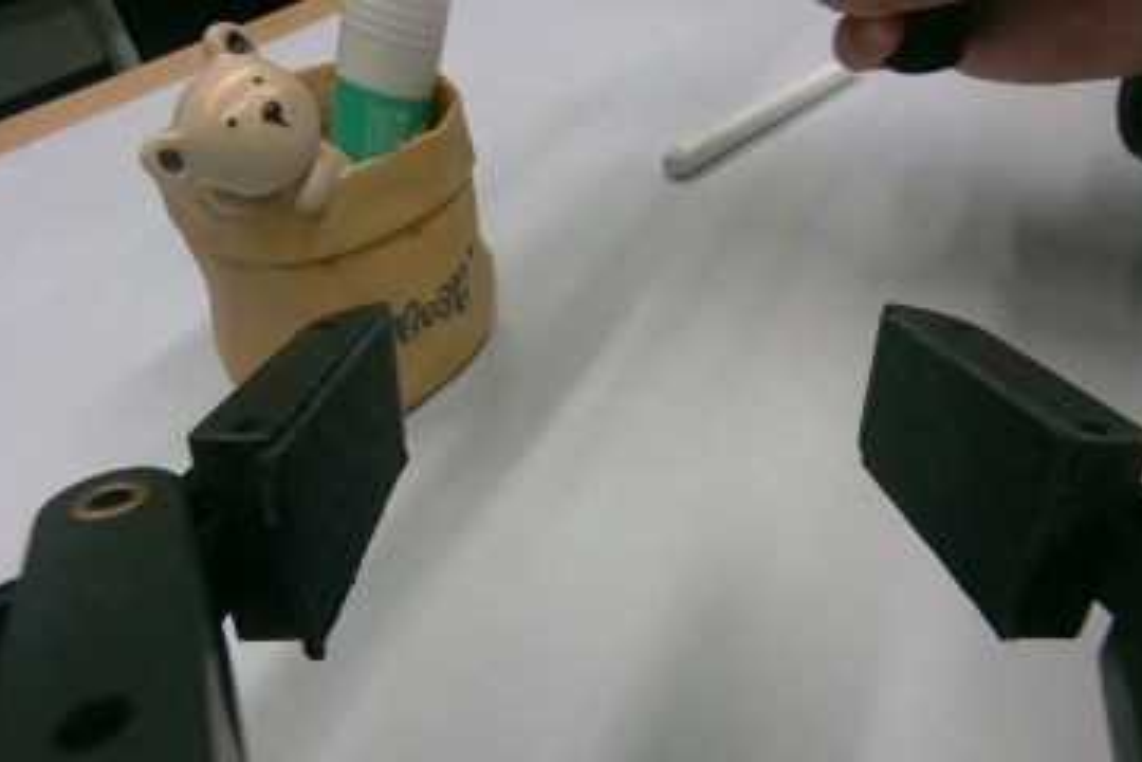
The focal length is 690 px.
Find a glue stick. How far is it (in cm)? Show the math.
Pixel: (379, 93)
Edges: (339, 75), (433, 83)
Size in pixels = √((433 - 339)² + (83 - 75)²) = 94 px
Real size ≈ 2.4 cm
Distance from the camera = focal length × real size / size in pixels = 690 × 2.4 / 94 = 17.6 cm
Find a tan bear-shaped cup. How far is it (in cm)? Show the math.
Pixel: (321, 233)
Edges: (164, 193), (481, 239)
Size in pixels = √((481 - 164)² + (239 - 193)²) = 320 px
Real size ≈ 7.9 cm
Distance from the camera = focal length × real size / size in pixels = 690 × 7.9 / 320 = 17.0 cm
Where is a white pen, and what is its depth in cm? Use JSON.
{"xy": [753, 119], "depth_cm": 31.7}
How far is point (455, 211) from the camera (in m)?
0.19
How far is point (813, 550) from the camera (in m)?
0.17
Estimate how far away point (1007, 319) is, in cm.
22.9
